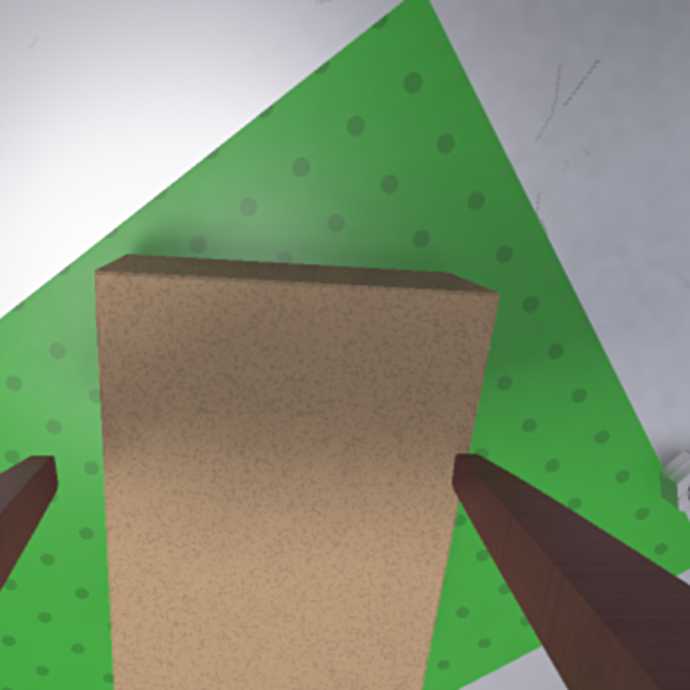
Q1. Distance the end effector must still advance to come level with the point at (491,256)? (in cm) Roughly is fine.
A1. 5 centimeters

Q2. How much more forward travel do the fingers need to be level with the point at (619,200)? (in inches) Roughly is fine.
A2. 2 inches

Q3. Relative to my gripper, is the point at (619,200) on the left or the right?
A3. right

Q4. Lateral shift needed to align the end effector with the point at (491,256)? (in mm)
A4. right: 75 millimeters

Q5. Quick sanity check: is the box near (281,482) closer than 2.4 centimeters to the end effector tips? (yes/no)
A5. yes

